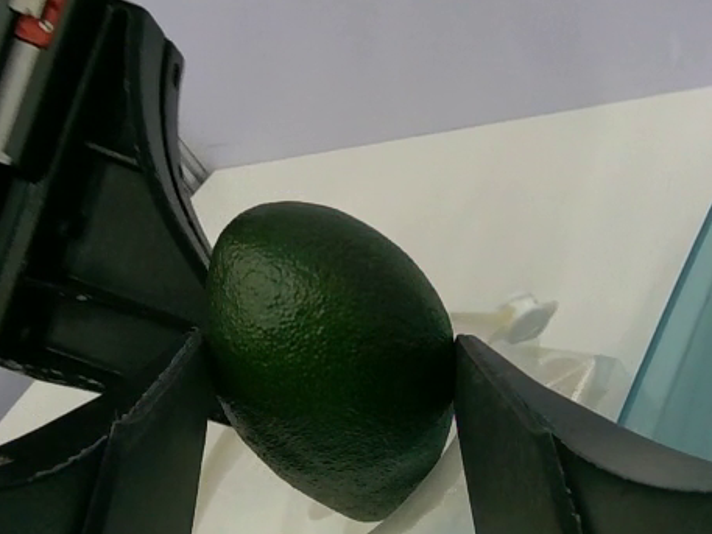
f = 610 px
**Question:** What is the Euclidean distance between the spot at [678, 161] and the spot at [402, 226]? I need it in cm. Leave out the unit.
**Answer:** 21.9

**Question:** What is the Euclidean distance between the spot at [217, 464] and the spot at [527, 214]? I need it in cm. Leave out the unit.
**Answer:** 29.9

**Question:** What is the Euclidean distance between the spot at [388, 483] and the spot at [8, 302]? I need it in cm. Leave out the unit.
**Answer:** 10.4

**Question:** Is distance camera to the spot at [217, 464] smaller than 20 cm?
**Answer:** no

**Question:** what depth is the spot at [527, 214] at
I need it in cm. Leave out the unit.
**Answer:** 47.3

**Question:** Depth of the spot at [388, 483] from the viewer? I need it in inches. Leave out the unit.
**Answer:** 5.4

